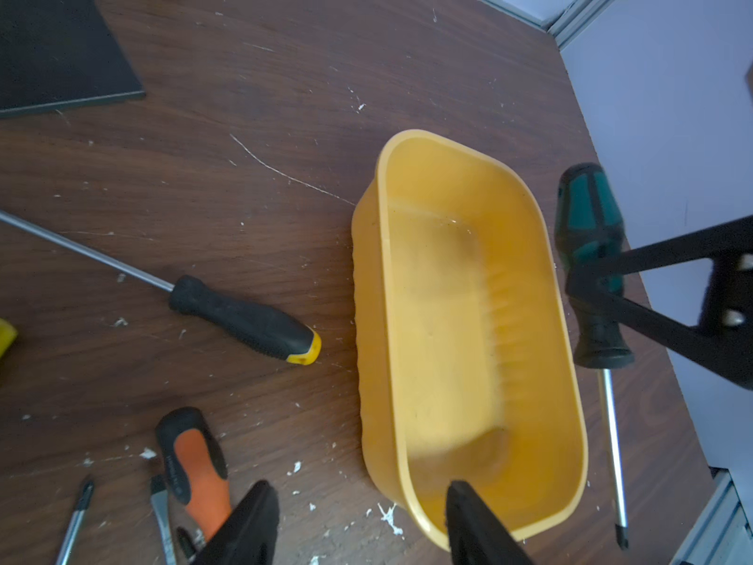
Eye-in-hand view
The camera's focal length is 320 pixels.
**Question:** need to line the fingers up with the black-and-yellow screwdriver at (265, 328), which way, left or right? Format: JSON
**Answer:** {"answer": "left"}

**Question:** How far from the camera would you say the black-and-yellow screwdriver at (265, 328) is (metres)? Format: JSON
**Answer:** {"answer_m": 0.182}

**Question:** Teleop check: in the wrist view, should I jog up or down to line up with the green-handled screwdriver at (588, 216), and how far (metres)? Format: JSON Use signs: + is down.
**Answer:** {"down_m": -0.050}

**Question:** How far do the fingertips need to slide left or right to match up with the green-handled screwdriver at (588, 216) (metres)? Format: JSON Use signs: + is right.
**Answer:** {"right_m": 0.127}

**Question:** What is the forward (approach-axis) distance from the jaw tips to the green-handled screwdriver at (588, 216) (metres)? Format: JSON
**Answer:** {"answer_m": 0.115}

